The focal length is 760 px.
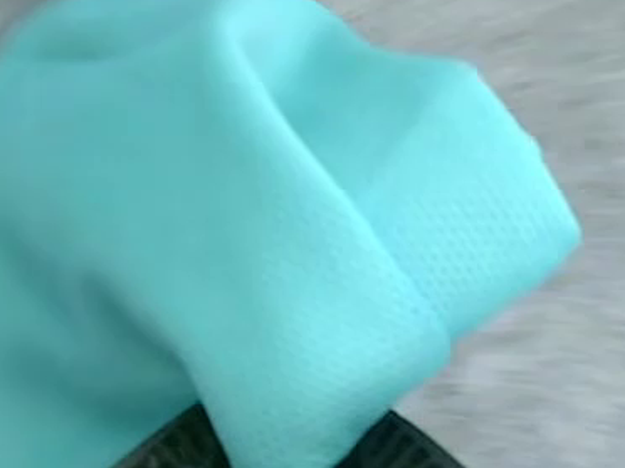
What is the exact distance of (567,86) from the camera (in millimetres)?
231

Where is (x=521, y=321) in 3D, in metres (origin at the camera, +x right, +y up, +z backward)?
(0.061, -0.026, -0.217)

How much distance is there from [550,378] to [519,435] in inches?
0.73

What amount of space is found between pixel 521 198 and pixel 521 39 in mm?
133

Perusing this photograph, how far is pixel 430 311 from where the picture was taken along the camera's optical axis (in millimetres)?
117

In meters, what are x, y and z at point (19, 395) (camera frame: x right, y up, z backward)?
(-0.061, -0.034, -0.164)

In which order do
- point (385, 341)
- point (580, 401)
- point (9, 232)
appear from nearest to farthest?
point (385, 341) → point (9, 232) → point (580, 401)

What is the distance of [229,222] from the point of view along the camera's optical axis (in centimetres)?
12.5

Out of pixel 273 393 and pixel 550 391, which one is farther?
pixel 550 391

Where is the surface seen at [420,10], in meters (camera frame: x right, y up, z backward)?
(0.035, 0.071, -0.244)

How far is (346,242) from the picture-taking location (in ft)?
0.38

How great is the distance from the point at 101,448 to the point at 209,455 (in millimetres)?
51

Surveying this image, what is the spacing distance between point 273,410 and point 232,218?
32 millimetres

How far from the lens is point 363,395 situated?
0.11 m

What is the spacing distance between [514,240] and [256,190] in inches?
1.67

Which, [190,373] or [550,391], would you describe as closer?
[190,373]

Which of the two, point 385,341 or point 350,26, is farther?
point 350,26

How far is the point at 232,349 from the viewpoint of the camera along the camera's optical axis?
0.391 ft

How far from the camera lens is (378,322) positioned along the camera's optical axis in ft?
0.38

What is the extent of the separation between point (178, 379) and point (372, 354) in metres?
0.04

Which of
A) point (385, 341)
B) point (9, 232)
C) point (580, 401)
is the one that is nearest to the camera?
point (385, 341)

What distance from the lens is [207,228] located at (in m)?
0.13

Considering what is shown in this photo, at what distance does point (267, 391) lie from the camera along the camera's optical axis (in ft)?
0.38
